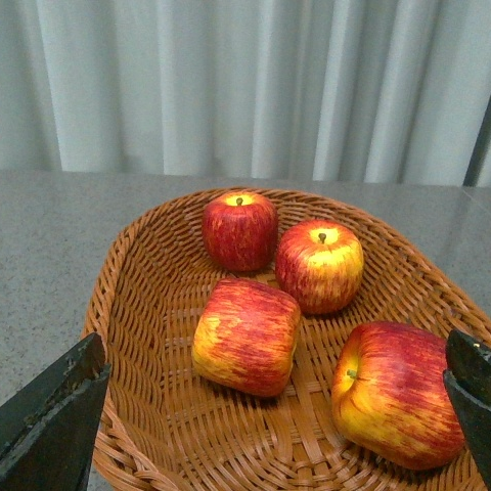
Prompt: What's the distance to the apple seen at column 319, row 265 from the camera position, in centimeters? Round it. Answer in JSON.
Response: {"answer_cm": 30}

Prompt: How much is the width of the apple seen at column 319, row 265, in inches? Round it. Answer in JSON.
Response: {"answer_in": 3}

